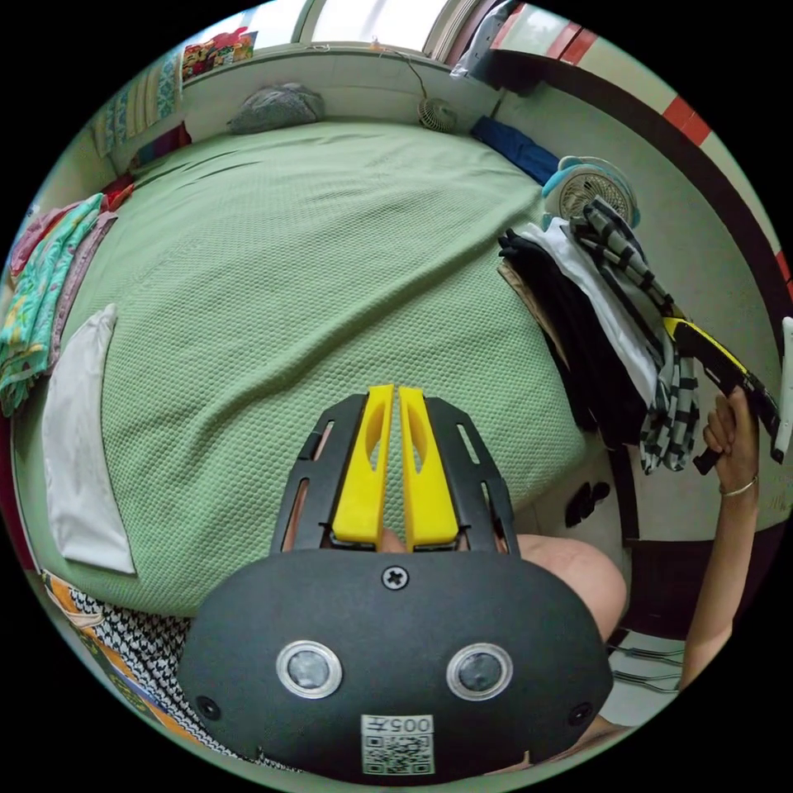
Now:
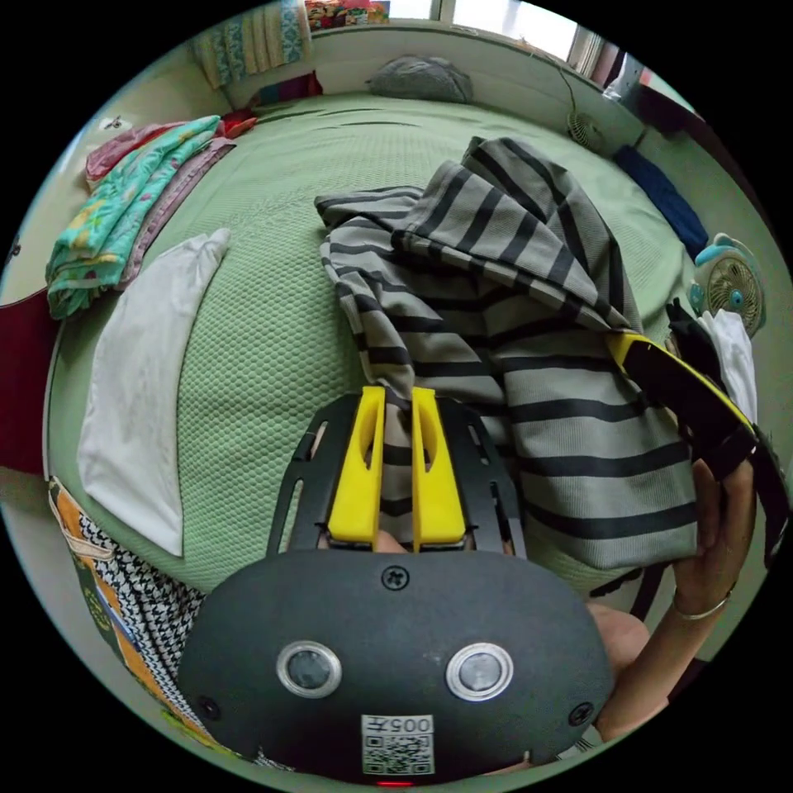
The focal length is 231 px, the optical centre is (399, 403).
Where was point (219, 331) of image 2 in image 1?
[119, 380]
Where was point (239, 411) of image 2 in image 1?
[140, 431]
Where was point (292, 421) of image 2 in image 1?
[170, 425]
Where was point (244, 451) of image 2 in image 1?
[148, 459]
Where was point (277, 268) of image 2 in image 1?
[147, 323]
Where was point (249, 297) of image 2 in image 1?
[133, 350]
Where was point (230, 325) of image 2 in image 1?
[125, 373]
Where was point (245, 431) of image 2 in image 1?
[146, 444]
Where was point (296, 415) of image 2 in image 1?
[171, 420]
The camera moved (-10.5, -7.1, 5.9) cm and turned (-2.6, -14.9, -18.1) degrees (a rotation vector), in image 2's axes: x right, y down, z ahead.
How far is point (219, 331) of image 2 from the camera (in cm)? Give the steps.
Match in image 1: (119, 380)
Lens distortion: too large to triangulate
Estimated depth ~ 17.7 cm
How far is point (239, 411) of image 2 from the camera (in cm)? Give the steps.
Match in image 1: (140, 431)
Lens distortion: too large to triangulate
Estimated depth ~ 17.3 cm
